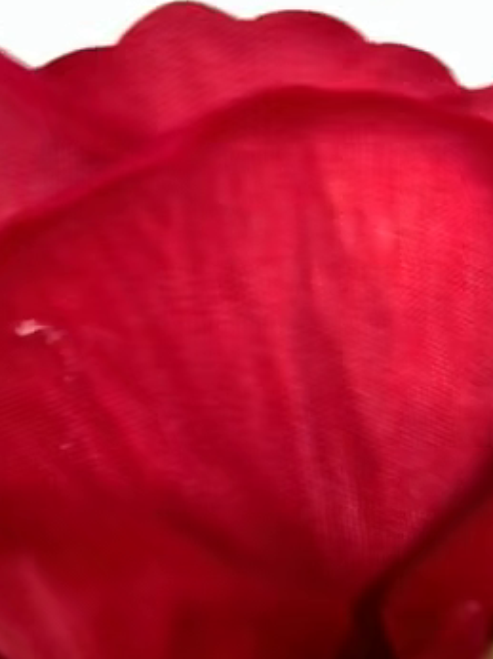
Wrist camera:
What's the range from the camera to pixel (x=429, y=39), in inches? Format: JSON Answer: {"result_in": 11.9}
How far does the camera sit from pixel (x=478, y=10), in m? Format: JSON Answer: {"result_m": 0.310}
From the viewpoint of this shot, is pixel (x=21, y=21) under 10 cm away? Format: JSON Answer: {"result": false}
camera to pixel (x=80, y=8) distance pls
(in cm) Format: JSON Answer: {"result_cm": 26.7}
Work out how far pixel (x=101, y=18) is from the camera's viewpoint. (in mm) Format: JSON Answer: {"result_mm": 268}
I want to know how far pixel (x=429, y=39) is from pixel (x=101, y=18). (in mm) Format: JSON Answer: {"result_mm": 126}
